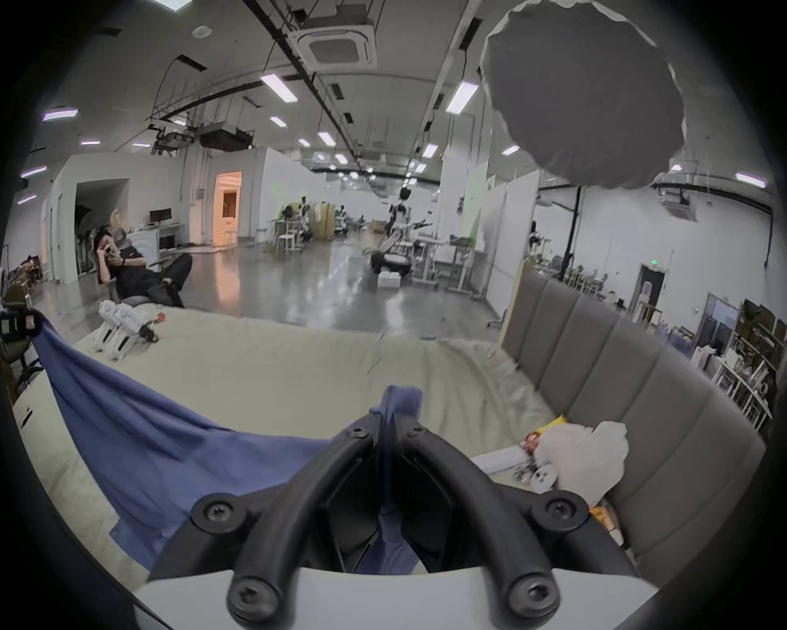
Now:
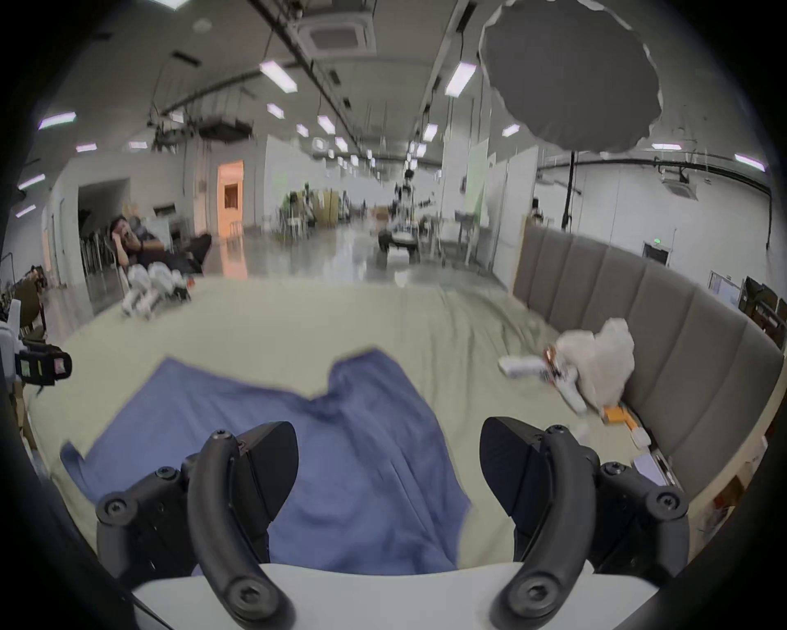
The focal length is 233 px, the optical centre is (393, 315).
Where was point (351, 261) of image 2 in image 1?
[343, 281]
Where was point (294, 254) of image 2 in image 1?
[287, 269]
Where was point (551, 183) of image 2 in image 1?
[549, 204]
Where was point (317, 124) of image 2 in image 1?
[318, 137]
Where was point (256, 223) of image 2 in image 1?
[251, 234]
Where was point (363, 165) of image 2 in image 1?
[362, 179]
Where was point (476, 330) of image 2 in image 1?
[452, 407]
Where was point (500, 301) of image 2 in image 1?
[485, 361]
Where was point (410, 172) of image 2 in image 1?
[406, 192]
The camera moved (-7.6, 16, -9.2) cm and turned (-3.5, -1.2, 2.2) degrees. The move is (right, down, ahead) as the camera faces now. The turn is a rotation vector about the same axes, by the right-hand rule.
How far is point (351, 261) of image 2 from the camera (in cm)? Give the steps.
Same point in image 1: (343, 281)
Lens distortion: small
With the camera's turn undone = (343, 281) rotated by (3.5, 1.2, -2.2) degrees = (346, 268)
Shift in y = 268 - 261 = 7 px, too small to triangulate
Depth by eye: about 345.6 cm
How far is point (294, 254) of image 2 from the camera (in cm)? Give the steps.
Same point in image 1: (287, 269)
Lens distortion: too large to triangulate
Depth by eye: about 379.8 cm
